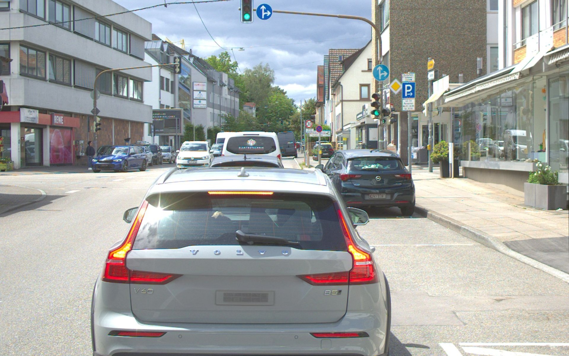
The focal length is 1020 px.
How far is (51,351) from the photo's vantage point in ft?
26.6

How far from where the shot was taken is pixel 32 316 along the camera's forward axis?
9.87 m

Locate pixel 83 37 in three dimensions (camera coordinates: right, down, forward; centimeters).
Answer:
(-1304, -891, 6645)

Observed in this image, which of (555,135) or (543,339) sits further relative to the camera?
(555,135)

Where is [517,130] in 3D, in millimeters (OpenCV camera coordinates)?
(7042, -1310, 30405)

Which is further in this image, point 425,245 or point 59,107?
point 59,107

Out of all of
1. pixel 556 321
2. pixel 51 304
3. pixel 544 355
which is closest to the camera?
pixel 544 355

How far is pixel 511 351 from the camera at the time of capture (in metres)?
8.23

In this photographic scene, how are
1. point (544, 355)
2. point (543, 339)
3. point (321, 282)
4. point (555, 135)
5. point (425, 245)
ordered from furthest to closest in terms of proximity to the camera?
point (555, 135)
point (425, 245)
point (543, 339)
point (544, 355)
point (321, 282)

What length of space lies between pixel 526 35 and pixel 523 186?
11.2 metres

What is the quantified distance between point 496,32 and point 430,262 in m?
40.6

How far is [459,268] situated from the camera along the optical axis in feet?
44.8

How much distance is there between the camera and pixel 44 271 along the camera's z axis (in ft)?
43.9

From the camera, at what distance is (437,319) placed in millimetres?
9702

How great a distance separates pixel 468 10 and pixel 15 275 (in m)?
43.2

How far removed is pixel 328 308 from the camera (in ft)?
18.5

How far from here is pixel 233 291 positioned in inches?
223

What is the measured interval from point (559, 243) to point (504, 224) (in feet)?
10.4

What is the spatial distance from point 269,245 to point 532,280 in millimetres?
6129

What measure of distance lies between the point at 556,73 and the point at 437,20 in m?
30.9

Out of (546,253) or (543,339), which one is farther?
(546,253)

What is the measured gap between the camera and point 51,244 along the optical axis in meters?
16.9

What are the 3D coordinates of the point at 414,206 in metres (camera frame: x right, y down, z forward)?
(2.87, 0.70, 22.07)
